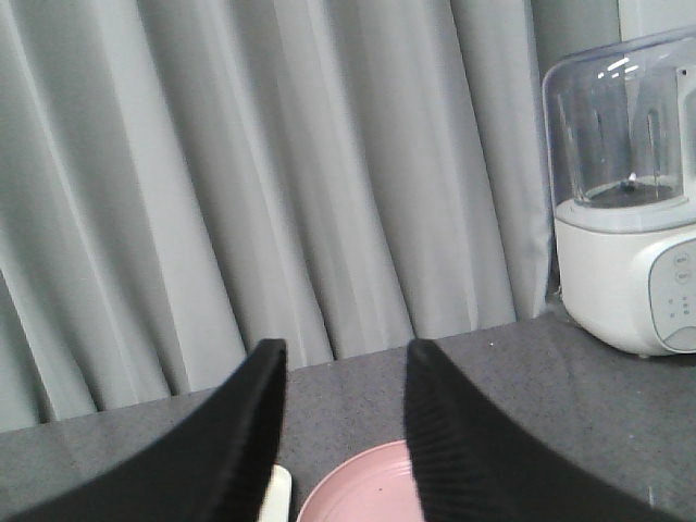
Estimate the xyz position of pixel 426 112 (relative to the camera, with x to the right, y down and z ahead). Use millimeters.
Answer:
(111, -186, 757)

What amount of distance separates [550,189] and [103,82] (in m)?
0.636

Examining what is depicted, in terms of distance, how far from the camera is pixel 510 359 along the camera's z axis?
0.728 metres

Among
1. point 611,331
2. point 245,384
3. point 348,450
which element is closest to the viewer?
point 245,384

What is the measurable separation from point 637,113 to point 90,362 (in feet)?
2.776

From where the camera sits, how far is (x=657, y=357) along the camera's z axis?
0.656m

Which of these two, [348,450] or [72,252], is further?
[72,252]

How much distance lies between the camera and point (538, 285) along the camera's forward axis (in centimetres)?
81.8

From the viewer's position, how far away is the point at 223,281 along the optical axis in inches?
31.65

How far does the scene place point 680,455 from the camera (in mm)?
499

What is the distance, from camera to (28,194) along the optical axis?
30.89 inches

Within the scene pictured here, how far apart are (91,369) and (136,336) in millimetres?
109

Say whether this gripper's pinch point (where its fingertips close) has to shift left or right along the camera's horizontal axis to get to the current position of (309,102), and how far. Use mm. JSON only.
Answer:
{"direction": "left", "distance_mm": 53}

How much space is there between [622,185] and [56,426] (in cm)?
89.1

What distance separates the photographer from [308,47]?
0.729m

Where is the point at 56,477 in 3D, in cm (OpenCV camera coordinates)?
(-37.5, 30.0, 70.0)

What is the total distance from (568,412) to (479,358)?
6.66 inches

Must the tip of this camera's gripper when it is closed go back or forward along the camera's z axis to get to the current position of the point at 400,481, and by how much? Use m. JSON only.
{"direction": "forward", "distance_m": 0.414}

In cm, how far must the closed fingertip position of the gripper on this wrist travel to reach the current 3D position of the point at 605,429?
53.3

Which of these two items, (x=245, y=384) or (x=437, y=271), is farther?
(x=437, y=271)

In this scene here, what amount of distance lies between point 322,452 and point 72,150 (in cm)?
52.5

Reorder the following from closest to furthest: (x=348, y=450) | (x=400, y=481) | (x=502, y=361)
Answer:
(x=400, y=481)
(x=348, y=450)
(x=502, y=361)

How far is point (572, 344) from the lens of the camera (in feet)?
2.401

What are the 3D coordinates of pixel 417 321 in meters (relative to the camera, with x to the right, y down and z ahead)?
(0.109, 0.119, 0.842)

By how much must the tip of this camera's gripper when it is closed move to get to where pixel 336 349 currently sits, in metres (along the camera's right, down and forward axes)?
(-0.017, 0.135, 0.730)

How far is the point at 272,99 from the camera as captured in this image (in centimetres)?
75.0

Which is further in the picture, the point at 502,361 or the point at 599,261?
the point at 502,361
